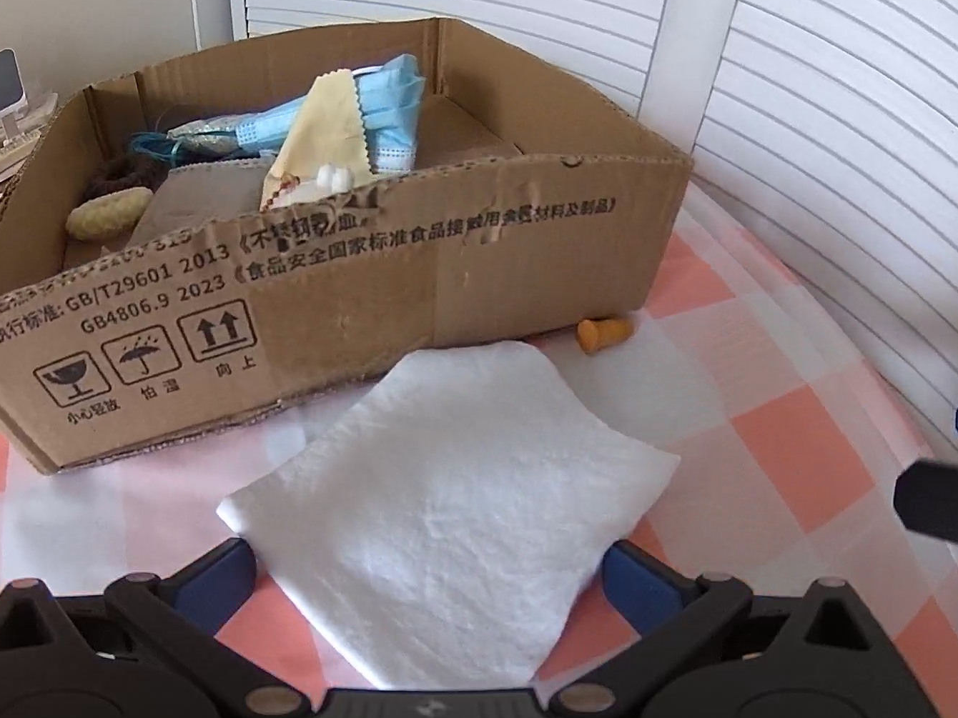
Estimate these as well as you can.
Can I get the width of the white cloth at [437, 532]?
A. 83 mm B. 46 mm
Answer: A
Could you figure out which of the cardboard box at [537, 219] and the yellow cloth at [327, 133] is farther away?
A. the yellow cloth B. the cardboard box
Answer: A
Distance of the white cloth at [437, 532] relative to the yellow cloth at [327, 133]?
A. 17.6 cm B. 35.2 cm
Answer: A
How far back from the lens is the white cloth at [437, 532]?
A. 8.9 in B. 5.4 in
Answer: B
